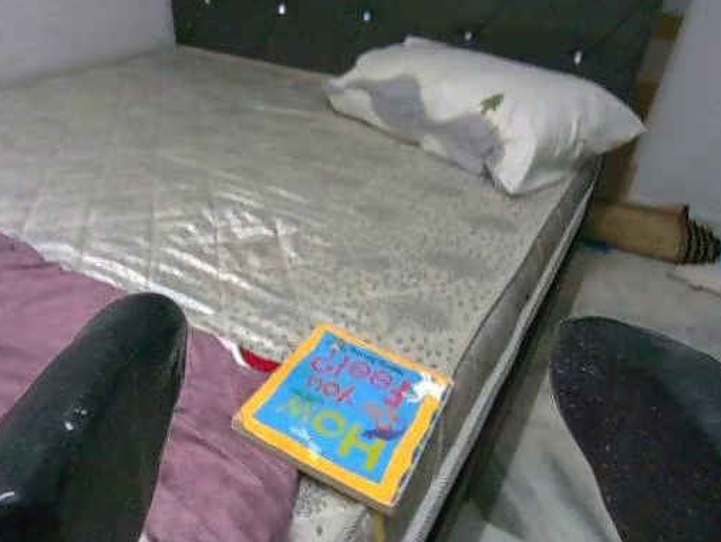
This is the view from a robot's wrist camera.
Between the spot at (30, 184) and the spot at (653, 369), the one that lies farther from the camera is the spot at (30, 184).
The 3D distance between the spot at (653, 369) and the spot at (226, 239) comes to 84 cm.
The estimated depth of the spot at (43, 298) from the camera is 68 cm.
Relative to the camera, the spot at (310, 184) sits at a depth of 107 cm.
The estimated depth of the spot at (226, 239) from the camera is 88 cm.
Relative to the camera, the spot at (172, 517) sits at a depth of 39 cm.
